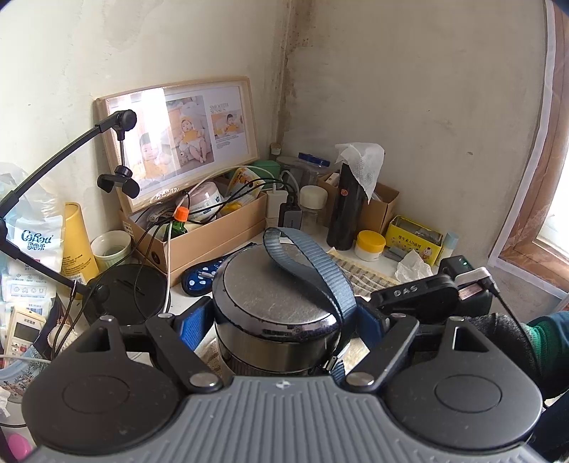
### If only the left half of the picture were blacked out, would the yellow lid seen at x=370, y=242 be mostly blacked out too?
No

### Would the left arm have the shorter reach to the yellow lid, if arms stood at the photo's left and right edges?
No

